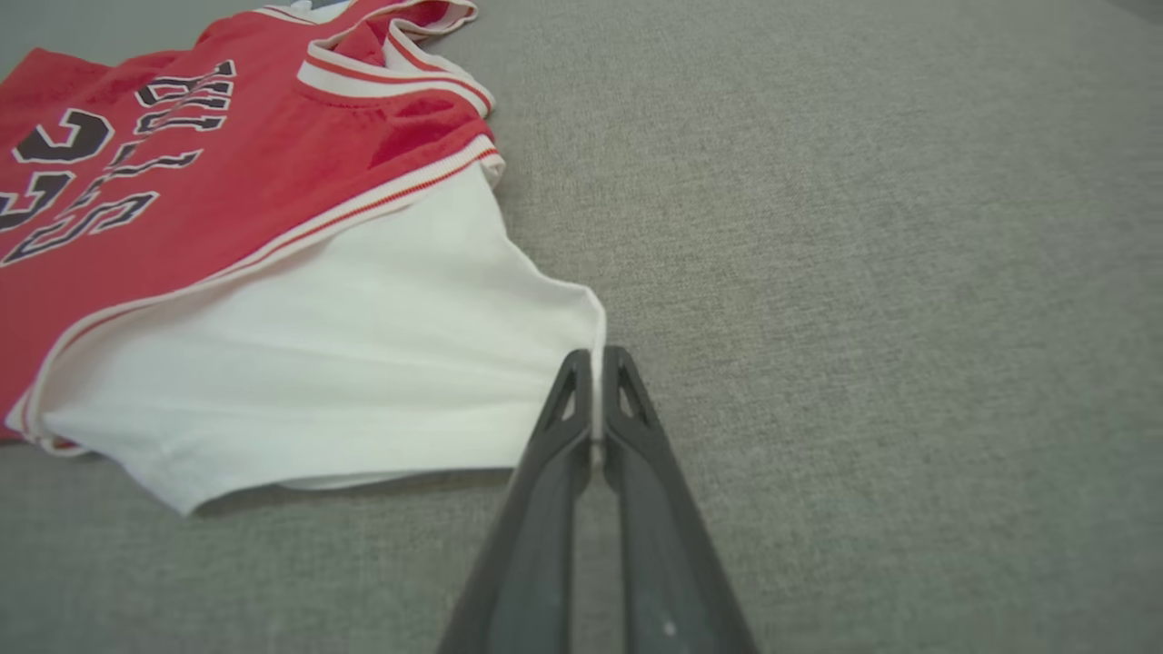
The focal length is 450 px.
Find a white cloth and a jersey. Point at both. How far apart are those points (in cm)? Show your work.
White cloth: at (349, 371), depth ≈ 12.1 cm
Jersey: at (200, 157), depth ≈ 18.5 cm
Difference in the image plane ≈ 12.9 cm
Depth difference = 18.5 − 12.1 = 6.4 cm
Total distance = √(difference in the image plane² + depth difference²) = √(12.9² + 6.4²) = 14.4 cm
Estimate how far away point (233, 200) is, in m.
0.16
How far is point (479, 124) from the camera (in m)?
0.17
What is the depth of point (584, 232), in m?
0.14
